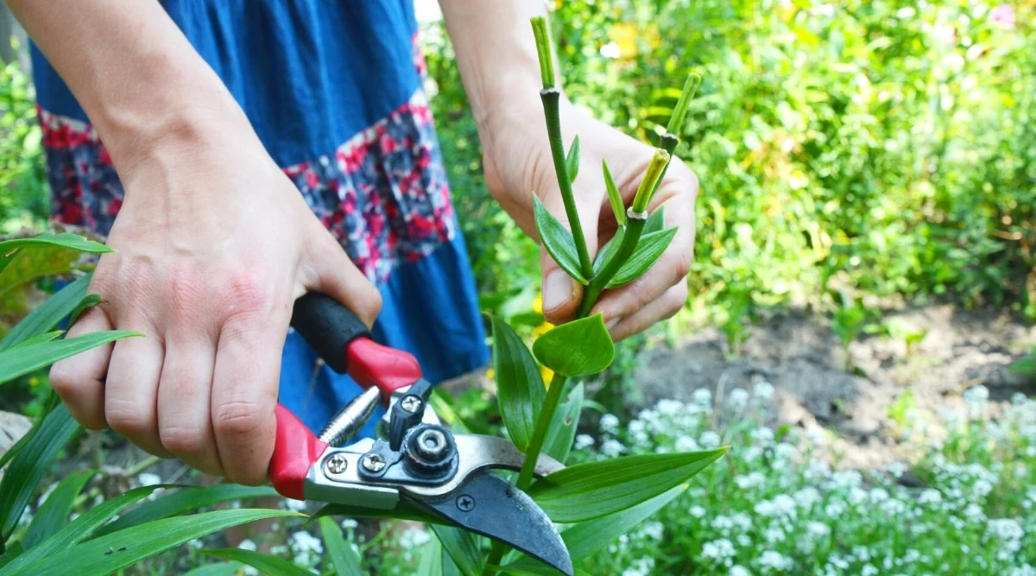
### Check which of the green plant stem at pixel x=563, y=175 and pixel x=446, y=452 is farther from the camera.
pixel x=446, y=452

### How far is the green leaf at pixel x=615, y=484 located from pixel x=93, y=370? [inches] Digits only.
6.7

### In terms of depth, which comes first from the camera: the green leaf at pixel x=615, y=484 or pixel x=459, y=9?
green leaf at pixel x=615, y=484

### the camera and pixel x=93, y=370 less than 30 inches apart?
yes

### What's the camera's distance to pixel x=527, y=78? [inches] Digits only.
19.8

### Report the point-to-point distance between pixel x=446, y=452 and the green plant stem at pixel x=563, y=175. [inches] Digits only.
4.5

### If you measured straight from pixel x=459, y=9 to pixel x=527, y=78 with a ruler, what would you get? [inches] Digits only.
2.3

